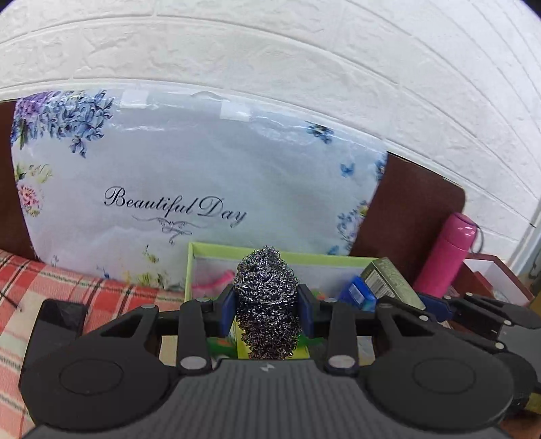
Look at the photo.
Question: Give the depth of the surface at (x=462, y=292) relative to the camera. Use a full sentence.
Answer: The surface at (x=462, y=292) has a depth from the camera of 366 mm.

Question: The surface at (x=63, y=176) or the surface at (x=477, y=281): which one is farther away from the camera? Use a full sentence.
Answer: Measured from the camera, the farther of the surface at (x=63, y=176) and the surface at (x=477, y=281) is the surface at (x=477, y=281).

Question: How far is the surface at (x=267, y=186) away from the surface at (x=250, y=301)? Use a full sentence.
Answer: The actual distance between the surface at (x=267, y=186) and the surface at (x=250, y=301) is close to 170 mm.

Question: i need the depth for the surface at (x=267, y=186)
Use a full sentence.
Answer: The estimated depth of the surface at (x=267, y=186) from the camera is 278 mm.

